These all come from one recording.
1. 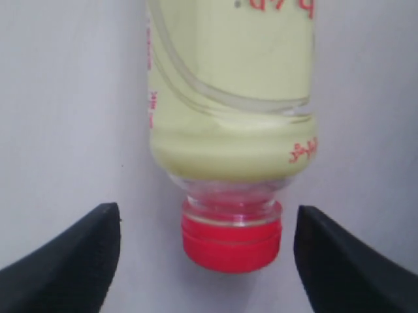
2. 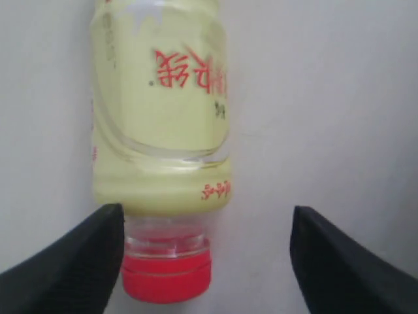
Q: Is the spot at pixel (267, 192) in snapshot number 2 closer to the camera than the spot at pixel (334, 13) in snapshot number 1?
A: No.
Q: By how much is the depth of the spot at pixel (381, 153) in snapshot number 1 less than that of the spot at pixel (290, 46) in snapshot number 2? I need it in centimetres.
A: 2.7 cm.
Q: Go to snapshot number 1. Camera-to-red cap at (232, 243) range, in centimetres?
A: Approximately 10.8 cm.
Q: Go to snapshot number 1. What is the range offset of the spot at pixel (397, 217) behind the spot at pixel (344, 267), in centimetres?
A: Approximately 6.1 cm.
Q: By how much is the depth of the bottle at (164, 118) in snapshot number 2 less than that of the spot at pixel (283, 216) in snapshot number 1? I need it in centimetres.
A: 3.2 cm.
